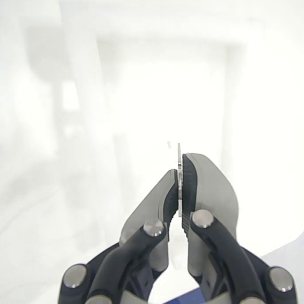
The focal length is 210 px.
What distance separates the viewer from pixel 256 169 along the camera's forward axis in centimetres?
29.1

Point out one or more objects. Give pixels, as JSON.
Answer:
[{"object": "thin flat key", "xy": [179, 161]}]

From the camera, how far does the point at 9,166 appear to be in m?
0.192

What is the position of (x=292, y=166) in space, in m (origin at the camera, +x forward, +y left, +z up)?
(0.313, -0.225, -0.022)

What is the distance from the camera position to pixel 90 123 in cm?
18.0

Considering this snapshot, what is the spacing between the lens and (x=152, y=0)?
0.644ft

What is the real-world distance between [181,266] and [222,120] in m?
0.212

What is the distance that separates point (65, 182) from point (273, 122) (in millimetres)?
267

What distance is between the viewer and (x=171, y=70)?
0.704ft

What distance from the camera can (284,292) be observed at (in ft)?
0.186

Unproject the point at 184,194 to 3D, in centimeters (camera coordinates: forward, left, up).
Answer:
(10.9, -1.9, -2.3)

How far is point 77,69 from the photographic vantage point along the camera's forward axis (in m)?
0.157

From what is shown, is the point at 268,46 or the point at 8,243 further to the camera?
the point at 268,46

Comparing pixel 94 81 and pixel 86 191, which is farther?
pixel 86 191

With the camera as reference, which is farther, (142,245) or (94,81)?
(94,81)

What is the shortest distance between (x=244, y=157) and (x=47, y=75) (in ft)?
0.795

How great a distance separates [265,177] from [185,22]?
24.3 cm

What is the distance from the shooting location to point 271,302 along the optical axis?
56 mm
